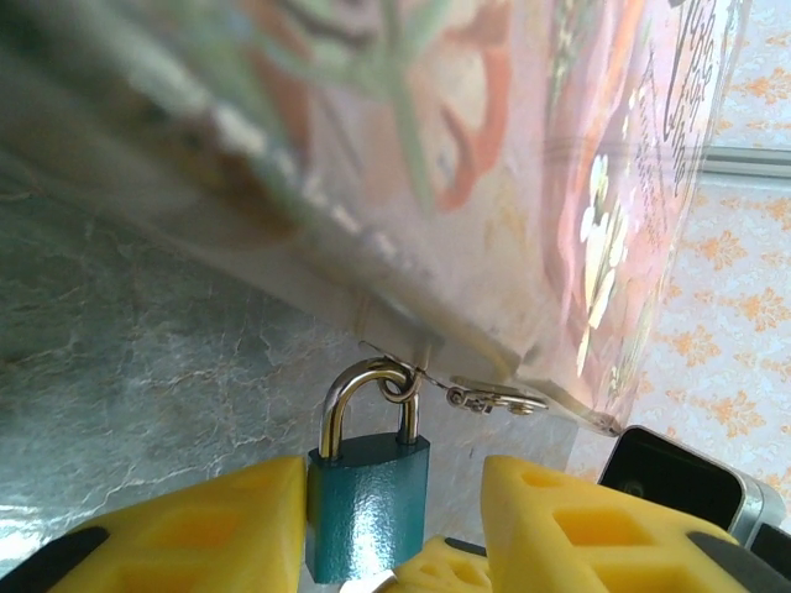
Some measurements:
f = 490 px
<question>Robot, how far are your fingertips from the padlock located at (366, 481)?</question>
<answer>From the end effector fingertips to the padlock located at (366, 481) it is 0.7 cm.</answer>
